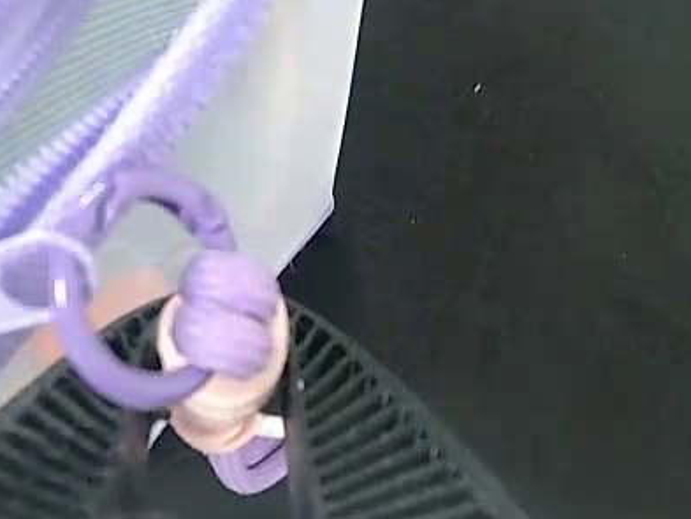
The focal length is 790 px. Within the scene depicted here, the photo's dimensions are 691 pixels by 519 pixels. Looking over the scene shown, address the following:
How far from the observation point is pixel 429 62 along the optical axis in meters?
0.330

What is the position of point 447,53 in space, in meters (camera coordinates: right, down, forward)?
(0.043, -0.087, 0.333)

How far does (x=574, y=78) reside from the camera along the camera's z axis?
345 millimetres

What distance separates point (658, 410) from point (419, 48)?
177 mm

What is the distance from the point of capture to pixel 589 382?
13.04 inches

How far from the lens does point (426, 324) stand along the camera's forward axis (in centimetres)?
31.8

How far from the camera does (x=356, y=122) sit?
1.050 feet

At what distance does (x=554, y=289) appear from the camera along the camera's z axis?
1.090ft

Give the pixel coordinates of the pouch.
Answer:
[240,37]

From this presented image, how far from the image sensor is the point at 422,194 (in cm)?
32.3

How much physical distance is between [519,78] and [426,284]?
9.9 centimetres

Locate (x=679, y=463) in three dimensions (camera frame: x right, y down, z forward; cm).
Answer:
(13.3, 8.1, 33.6)

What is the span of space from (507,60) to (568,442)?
0.158 m

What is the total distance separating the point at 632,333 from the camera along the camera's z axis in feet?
1.110

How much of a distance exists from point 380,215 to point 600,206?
0.315 ft
